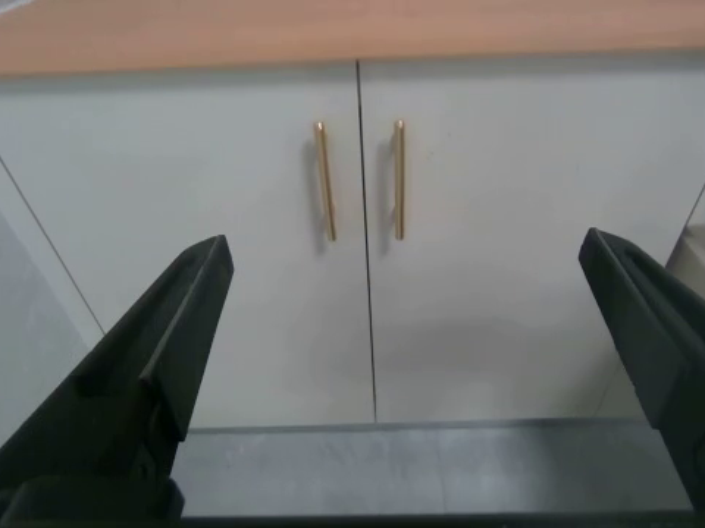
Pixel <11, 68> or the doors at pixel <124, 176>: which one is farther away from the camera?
The doors at pixel <124, 176>.
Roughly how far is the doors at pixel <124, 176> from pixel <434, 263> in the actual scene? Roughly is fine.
38 centimetres.
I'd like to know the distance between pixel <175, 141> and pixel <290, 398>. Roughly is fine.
48 centimetres.
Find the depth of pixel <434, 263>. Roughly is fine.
62 centimetres.
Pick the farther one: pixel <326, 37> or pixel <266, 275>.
Pixel <266, 275>.
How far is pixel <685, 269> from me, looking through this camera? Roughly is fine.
60 centimetres.
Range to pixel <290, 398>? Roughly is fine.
82 centimetres.
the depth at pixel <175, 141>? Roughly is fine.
52 centimetres.
